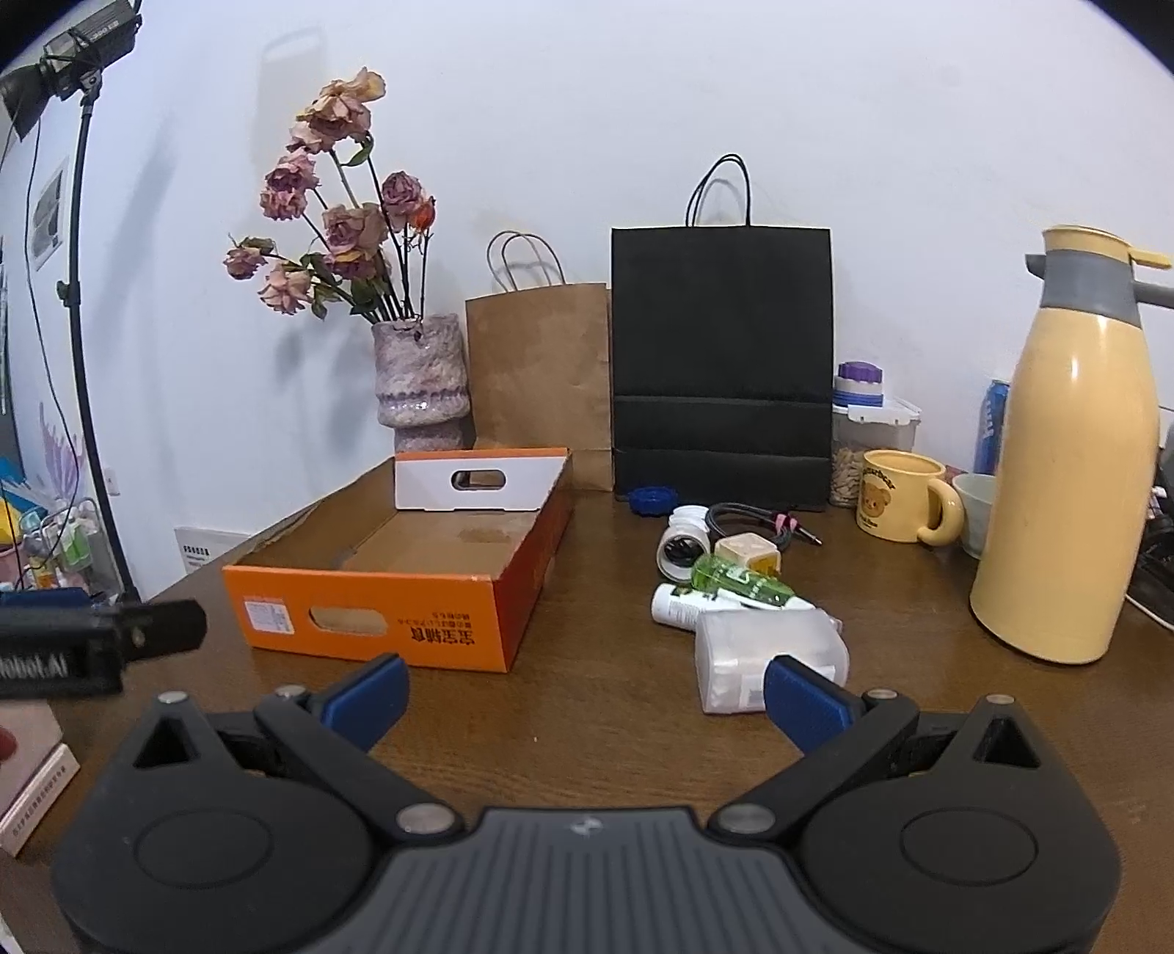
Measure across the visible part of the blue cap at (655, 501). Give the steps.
Real span ≈ 6.0 cm
Endpoints: (627, 501), (679, 501)
Span in pixels = 679 − 627 = 52 px
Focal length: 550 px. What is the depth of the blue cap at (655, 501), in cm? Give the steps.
Depth = focal length × real span / span in pixels = 550 × 6.0 / 52 = 63.5 cm
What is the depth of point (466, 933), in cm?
3.8
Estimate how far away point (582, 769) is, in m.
0.27
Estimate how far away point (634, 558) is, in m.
0.52
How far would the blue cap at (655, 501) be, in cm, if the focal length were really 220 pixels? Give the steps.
Depth = focal length × real span / span in pixels = 220 × 6.0 / 52 = 25.4 cm
